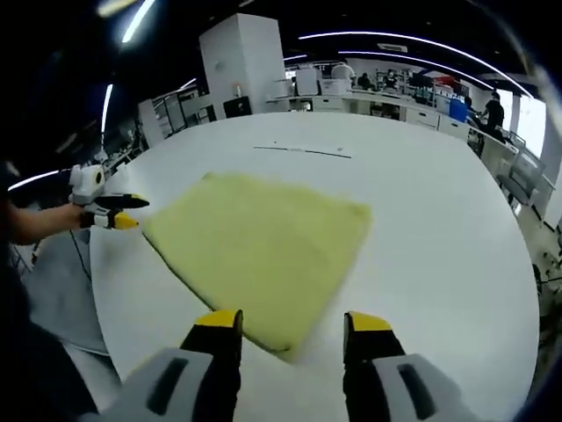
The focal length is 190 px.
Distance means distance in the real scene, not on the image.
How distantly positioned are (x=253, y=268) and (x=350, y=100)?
267.1 centimetres

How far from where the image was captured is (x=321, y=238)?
215mm

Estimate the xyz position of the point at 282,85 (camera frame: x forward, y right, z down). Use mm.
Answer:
(2009, -105, -1927)

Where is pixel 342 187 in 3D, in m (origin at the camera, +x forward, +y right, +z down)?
(0.296, 0.088, -0.064)

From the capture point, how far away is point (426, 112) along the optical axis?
1319mm

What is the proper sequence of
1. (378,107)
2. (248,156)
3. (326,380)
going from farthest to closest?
(378,107) → (248,156) → (326,380)

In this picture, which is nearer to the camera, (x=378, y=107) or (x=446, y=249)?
(x=446, y=249)

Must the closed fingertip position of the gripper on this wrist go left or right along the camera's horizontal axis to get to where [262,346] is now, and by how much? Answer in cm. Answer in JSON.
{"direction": "left", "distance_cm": 3.5}

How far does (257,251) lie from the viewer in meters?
0.217

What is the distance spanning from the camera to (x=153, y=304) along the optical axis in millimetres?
172

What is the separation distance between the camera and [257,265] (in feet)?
0.664

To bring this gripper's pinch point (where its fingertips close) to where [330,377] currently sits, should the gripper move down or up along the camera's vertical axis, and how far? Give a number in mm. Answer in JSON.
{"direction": "down", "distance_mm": 66}

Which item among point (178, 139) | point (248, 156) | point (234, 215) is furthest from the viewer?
point (178, 139)

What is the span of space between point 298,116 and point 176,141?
820 millimetres

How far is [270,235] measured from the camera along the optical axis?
0.762ft

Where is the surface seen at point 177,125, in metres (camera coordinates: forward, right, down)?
(4.733, -3.785, -3.407)

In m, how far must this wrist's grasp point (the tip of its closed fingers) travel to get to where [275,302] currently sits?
0.050

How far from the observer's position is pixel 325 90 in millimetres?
1818

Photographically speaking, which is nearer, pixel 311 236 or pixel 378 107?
pixel 311 236

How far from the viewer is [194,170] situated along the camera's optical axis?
468mm

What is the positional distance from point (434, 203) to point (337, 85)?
224.0 centimetres

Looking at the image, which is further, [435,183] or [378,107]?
[378,107]

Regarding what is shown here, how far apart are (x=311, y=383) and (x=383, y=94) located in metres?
5.145

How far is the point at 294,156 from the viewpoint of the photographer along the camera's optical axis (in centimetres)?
41.7

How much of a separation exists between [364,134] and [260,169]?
373 mm

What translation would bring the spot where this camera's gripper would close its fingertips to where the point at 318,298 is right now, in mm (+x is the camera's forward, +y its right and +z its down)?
(36, 15, 13)

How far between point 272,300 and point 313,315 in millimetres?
43
